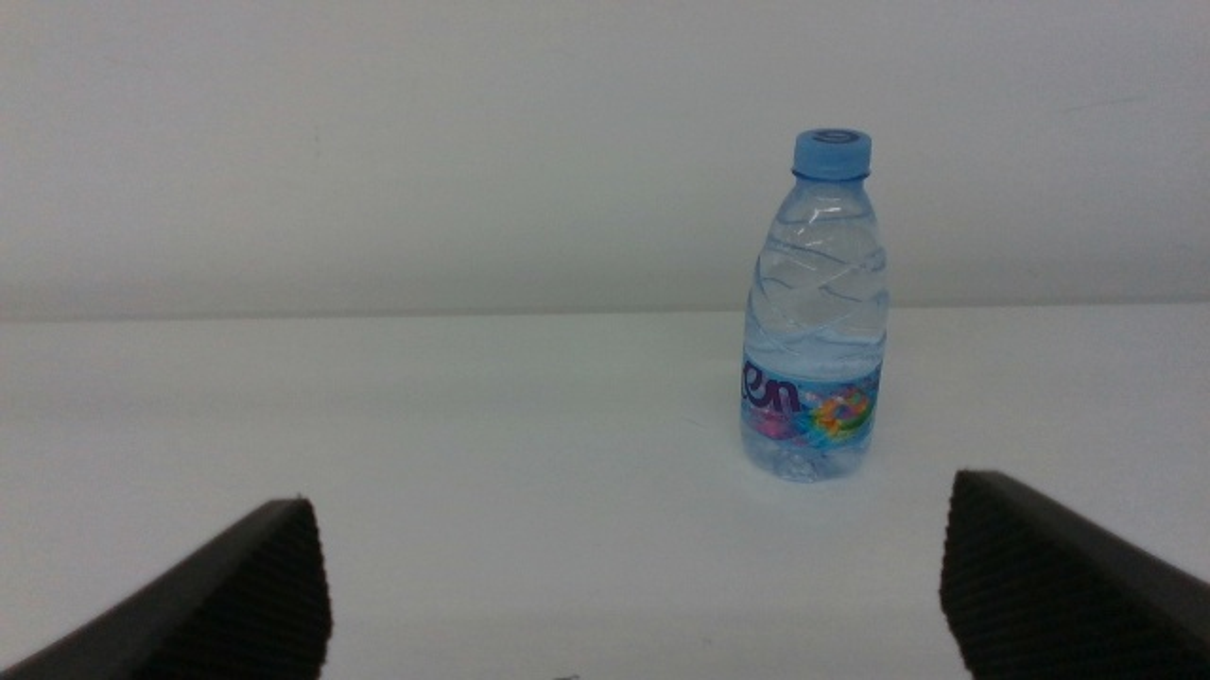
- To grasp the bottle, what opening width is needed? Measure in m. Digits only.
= 0.062
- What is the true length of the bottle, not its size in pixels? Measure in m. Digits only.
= 0.162
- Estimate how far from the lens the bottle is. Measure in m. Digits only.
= 0.374
